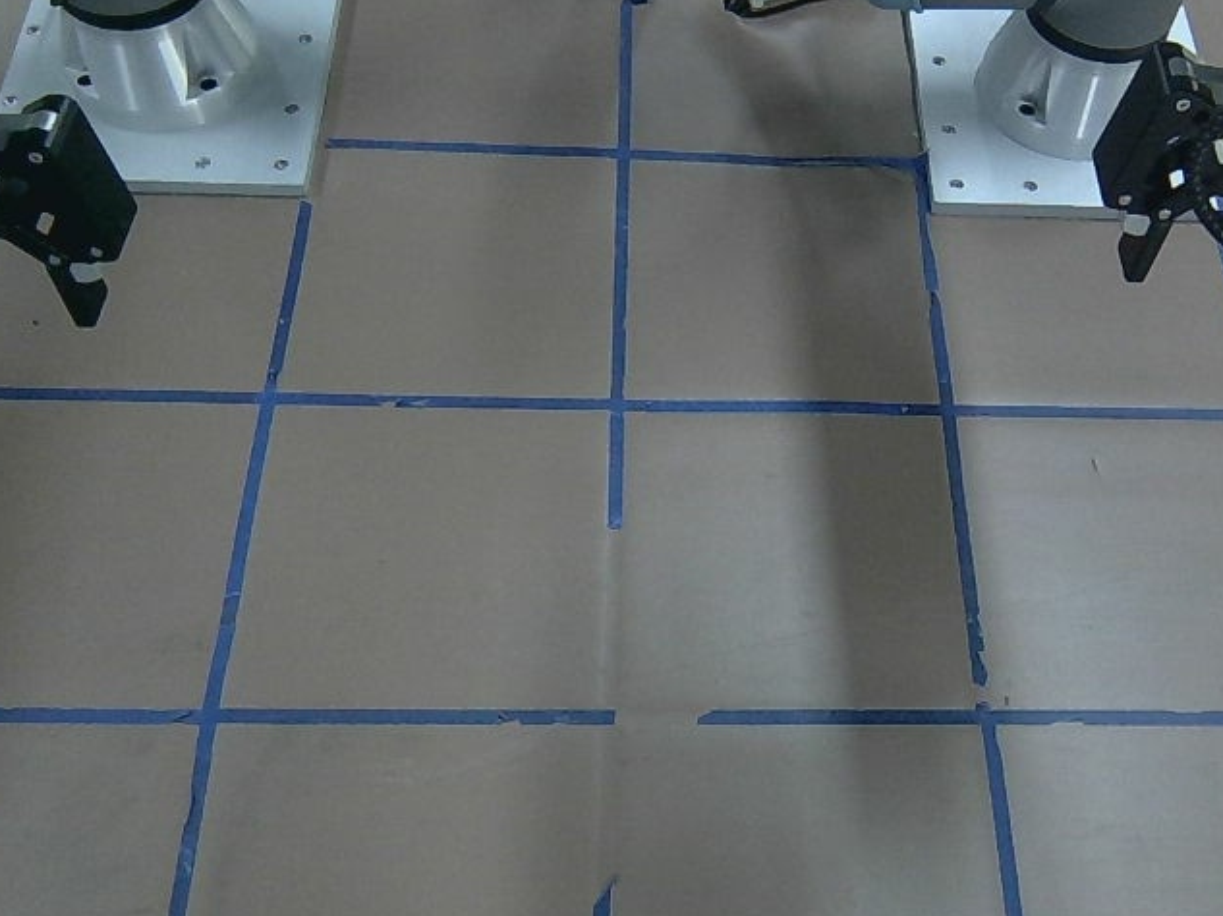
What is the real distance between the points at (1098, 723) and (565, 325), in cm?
47.1
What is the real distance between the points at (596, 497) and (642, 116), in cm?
36.2
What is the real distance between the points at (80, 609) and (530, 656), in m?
0.294
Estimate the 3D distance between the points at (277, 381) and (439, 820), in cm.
35.4
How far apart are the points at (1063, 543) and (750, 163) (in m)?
0.404
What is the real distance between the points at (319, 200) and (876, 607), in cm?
53.9
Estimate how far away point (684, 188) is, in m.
1.080
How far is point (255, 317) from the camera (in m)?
0.997
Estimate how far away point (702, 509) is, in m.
0.931
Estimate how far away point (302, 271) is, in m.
1.019
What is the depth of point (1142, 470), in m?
0.963
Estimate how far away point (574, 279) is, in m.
1.028
